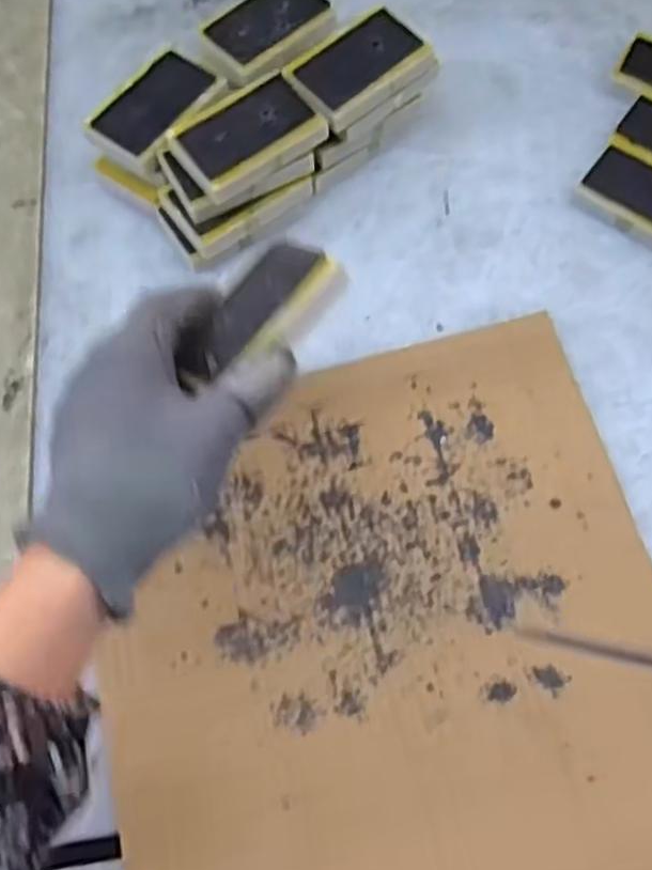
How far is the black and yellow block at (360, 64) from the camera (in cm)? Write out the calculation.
Edges: (307, 104), (411, 29)
True span ≈ 7.8 cm
Apparent span = sqrt((411 - 307)^2 + (104 - 29)^2) = 128 px
Focal length ≈ 840 px
Depth = focal length * true span / apparent span = 840 * 7.8 / 128 = 51.2 cm
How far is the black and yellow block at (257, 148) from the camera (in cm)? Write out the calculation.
Edges: (190, 177), (304, 100)
True span ≈ 8.0 cm
Apparent span = sqrt((304 - 190)^2 + (177 - 100)^2) = 138 px
Depth = focal length * true span / apparent span = 840 * 8.0 / 138 = 48.7 cm
